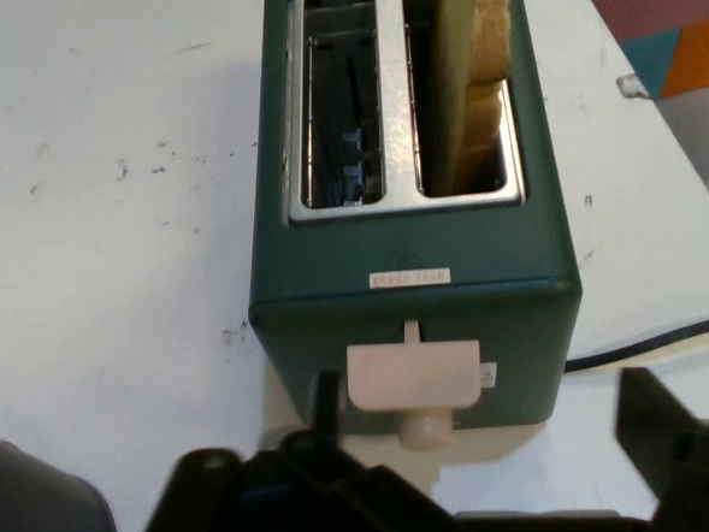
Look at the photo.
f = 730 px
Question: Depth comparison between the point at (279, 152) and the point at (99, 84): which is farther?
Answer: point at (99, 84)

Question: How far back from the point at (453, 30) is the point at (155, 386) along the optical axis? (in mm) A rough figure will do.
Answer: 129

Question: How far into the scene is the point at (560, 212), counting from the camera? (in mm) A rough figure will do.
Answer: 284

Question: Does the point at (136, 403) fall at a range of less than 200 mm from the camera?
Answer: No

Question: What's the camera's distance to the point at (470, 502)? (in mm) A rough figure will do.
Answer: 390

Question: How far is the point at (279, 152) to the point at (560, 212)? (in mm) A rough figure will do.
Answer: 121

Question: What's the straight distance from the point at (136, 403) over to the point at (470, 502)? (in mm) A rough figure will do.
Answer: 206

